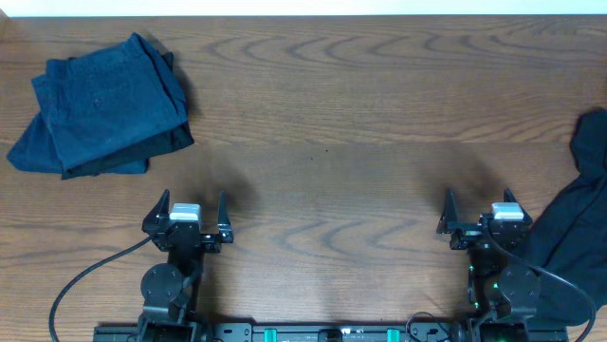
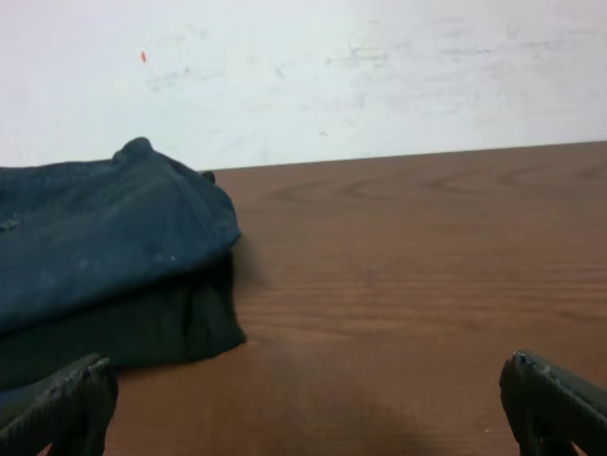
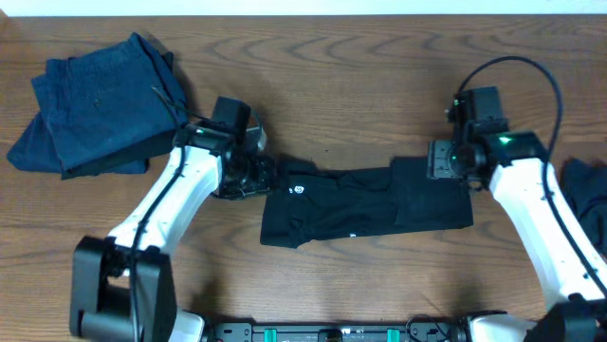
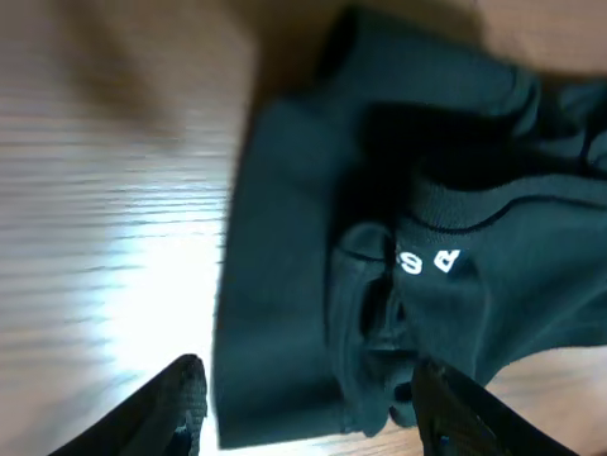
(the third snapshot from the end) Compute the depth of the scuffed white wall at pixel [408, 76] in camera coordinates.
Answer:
55.1 cm
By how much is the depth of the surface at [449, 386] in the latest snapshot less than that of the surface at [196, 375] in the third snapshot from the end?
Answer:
23.0 cm
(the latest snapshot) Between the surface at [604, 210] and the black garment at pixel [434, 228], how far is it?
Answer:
9.2 cm
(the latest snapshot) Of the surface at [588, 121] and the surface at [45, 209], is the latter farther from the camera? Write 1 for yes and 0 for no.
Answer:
0
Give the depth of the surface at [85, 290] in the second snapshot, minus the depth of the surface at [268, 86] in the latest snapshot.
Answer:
11.3 cm
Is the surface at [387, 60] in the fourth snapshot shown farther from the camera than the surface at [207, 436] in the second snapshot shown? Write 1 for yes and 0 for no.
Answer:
0
